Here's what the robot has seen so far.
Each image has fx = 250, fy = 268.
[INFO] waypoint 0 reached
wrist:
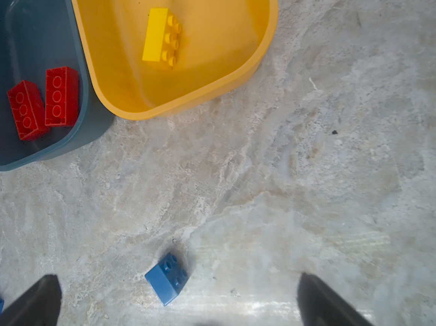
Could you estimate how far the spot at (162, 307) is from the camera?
0.273 metres.
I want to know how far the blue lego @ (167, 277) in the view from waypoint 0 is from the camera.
0.238 metres.
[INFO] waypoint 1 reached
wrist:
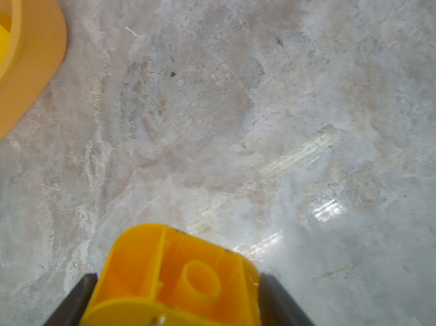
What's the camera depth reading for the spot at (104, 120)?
0.196 metres.
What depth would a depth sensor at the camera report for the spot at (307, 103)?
0.190 metres.
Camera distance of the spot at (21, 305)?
0.231 metres.
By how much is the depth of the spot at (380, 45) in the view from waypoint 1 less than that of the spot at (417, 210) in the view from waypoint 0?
0.046 metres.
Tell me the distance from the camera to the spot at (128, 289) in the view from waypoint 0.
0.280 metres.
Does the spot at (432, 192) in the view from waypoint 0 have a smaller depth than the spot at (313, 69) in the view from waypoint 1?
No.
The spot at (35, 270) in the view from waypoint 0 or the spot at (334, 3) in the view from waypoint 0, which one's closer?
The spot at (334, 3) in the view from waypoint 0.
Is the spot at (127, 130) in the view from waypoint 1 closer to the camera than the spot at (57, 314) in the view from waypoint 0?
No.
